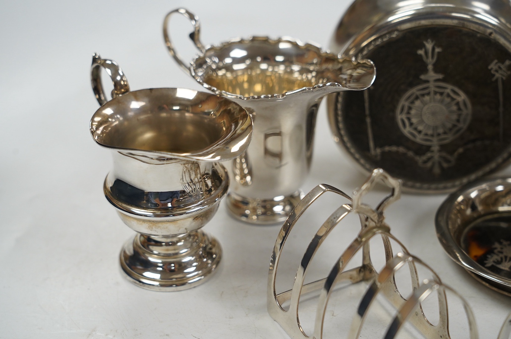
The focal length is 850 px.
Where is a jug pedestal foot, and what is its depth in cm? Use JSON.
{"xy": [170, 261], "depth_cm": 42.5}
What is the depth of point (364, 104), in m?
0.479
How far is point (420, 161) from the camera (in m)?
0.489
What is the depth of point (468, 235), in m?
0.448
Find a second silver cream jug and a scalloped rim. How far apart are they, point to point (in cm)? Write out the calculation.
Second silver cream jug: pixel (272, 110), depth ≈ 42.9 cm
Scalloped rim: pixel (273, 42), depth ≈ 49.2 cm
Difference across the image ≈ 4.4 cm
Depth difference = 49.2 − 42.9 = 6.3 cm
Straight-line distance = √(difference across the image² + depth difference²) = √(4.4² + 6.3²) = 7.7 cm
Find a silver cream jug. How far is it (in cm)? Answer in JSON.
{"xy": [167, 175], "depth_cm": 39.5}
